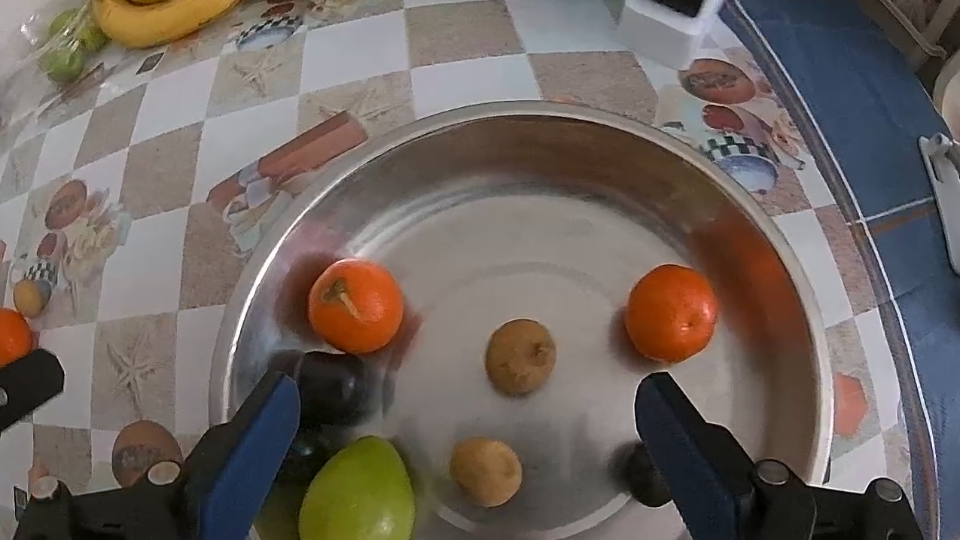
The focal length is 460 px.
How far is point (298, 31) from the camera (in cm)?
27.3
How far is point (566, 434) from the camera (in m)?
0.17
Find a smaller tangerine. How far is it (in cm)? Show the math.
Position in the image: (355, 303)
Endpoints: (321, 275), (393, 337)
Size in the image = sqrt((393 - 321)^2 + (337 - 275)^2) = 95 px
Physical size: about 3.5 cm
Distance = focal length * physical size / size in the image = 460 * 3.5 / 95 = 16.9 cm
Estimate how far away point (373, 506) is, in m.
0.13
